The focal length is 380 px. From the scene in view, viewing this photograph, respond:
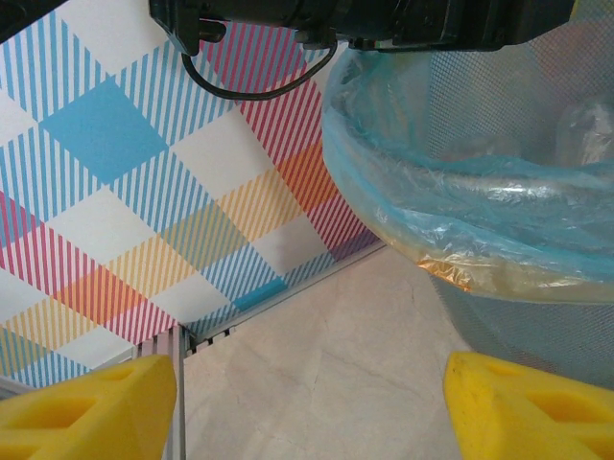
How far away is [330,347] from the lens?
0.455m

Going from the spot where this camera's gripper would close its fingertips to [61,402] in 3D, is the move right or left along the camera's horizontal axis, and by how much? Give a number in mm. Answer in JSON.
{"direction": "left", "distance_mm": 47}

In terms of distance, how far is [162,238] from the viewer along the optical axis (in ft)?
1.604

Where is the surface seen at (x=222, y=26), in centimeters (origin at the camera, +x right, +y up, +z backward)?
(-3.7, 9.5, -17.4)

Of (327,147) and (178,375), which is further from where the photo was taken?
(178,375)

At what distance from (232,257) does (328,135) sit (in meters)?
0.339

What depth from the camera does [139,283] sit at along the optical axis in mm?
526

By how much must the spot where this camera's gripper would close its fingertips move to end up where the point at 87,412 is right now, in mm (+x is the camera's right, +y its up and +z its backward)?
(-38, 4, 29)

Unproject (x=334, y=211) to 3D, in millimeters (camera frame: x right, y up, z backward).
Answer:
(45, 28, -533)

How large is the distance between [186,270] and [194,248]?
4.2 centimetres

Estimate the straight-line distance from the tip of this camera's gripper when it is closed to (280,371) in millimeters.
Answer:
395

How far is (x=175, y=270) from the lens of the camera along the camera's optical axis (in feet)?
1.733

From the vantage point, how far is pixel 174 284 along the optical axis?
0.543 m

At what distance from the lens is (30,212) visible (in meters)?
0.421

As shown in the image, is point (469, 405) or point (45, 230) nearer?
point (469, 405)

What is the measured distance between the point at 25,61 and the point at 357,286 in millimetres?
423

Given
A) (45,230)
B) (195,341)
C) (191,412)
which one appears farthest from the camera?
(195,341)

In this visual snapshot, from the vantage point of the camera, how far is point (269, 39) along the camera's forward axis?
1.228 ft

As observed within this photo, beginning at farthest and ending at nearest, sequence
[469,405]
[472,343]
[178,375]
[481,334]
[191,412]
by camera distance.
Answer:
[178,375]
[191,412]
[472,343]
[481,334]
[469,405]

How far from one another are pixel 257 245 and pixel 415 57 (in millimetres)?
322

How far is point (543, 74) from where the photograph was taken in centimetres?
31.4

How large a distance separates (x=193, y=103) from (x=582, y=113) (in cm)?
36.1

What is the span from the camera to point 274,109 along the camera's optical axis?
0.420 metres

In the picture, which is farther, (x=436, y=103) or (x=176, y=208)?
(x=176, y=208)

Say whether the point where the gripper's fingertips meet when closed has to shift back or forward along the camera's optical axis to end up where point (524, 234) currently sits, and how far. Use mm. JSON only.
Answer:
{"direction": "forward", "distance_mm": 70}

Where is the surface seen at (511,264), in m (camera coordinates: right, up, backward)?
(0.101, -0.016, -0.181)

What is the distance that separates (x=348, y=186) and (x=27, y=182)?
1.210 ft
